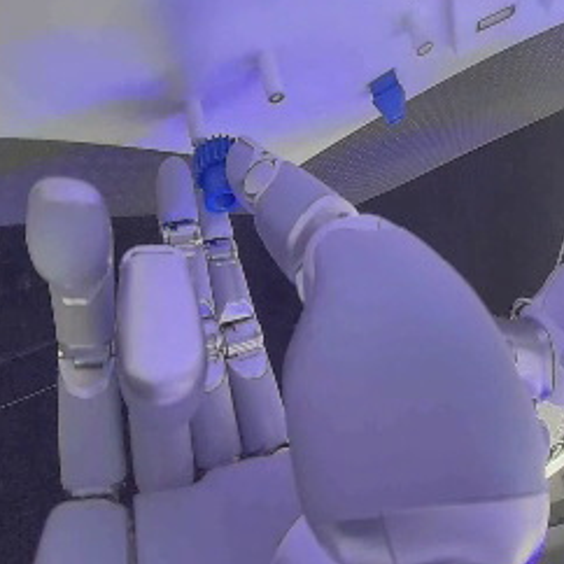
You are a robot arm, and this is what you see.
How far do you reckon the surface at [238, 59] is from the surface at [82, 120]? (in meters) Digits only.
0.073

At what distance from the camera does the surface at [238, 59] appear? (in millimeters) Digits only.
124

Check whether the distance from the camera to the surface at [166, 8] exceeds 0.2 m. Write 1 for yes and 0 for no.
0

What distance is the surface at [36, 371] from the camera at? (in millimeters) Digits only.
502

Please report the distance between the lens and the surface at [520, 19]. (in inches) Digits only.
5.3

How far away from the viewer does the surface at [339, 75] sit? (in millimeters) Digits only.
165

